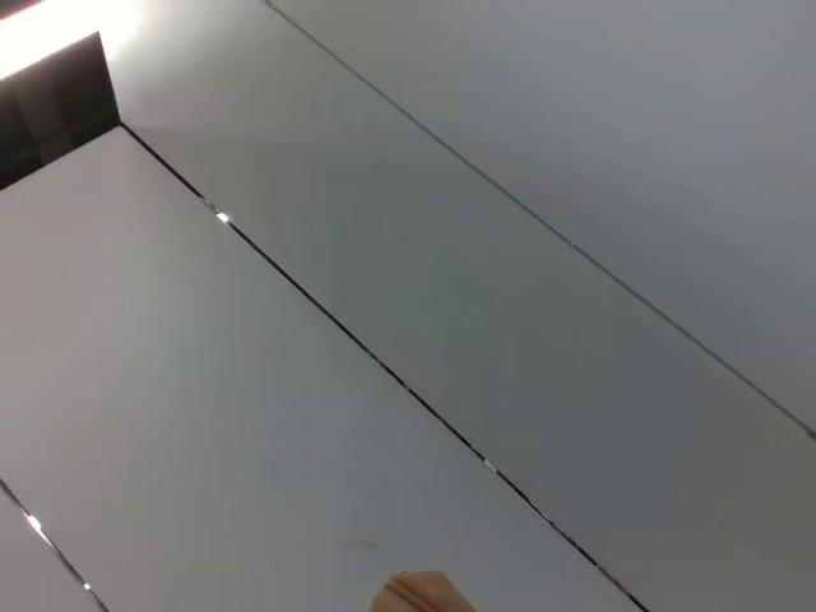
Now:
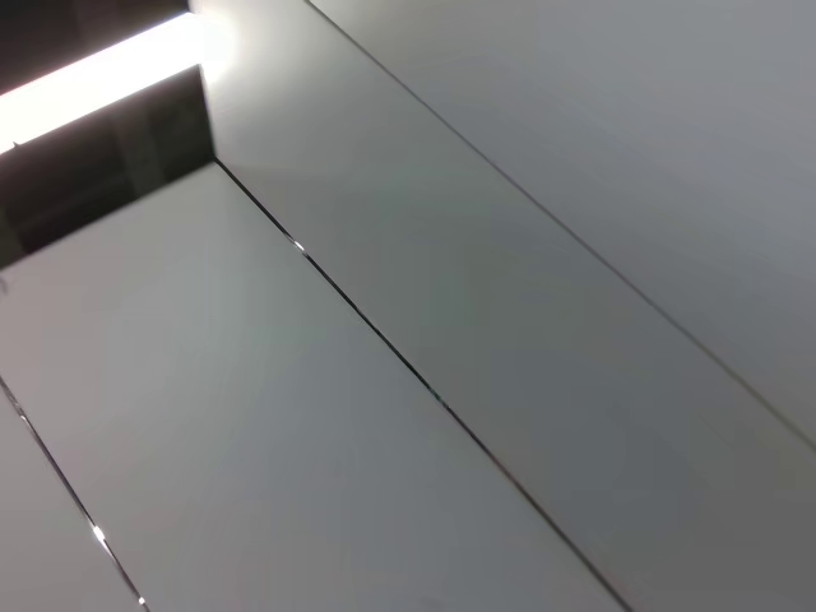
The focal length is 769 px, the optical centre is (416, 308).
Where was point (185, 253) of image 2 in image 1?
[96, 223]
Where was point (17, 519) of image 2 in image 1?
out of view
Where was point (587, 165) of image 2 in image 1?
[491, 103]
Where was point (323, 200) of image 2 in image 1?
[235, 159]
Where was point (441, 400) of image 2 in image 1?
[374, 353]
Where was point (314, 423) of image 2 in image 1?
[246, 387]
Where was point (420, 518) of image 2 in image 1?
[360, 470]
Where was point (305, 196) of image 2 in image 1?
[217, 156]
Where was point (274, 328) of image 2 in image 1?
[198, 294]
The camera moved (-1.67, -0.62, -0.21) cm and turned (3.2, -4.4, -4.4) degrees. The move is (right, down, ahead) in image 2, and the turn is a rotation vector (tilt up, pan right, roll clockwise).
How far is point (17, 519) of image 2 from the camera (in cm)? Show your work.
In image 1: out of view, so can't triangulate
Depth by eye ≈ 86.3 cm
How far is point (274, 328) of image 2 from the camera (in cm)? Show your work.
In image 1: (198, 294)
Lens distortion: small
With the camera's turn undone = (198, 294) rotated by (-3.2, 4.4, 4.4) degrees = (261, 323)
Shift in x = 261 − 274 = -13 px
Pixels from centre = 261 − 416 = -155 px
Depth = (focal length × move right − pixels from centre × move ahead) ÷ shift = (769 × (-1.67) − (-155) × (-0.21)) ÷ (-13) = (-1284.23 − 32.55) ÷ (-13) = -1316.78 ÷ (-13) = 101.3 cm
